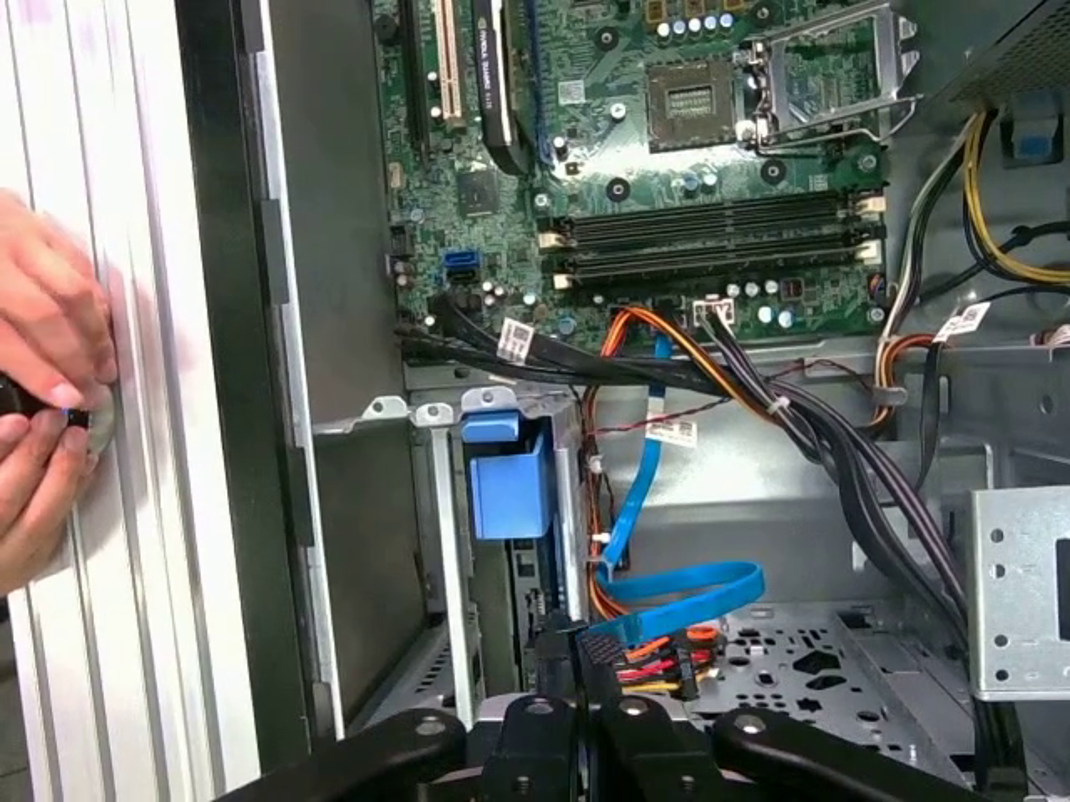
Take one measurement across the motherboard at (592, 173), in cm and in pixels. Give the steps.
Real size ≈ 24.9 cm
Edge pixels: (387, 173), (885, 173)
Size in the image = 885 - 387 = 498 px
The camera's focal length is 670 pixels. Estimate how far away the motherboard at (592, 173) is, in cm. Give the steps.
Distance = focal length * real size / size in the image = 670 * 24.9 / 498 = 33.5 cm
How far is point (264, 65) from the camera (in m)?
0.202
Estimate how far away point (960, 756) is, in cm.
22.1
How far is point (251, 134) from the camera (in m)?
0.201
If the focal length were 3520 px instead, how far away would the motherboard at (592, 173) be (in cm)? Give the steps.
Distance = focal length * real size / size in the image = 3520 * 24.9 / 498 = 176.0 cm
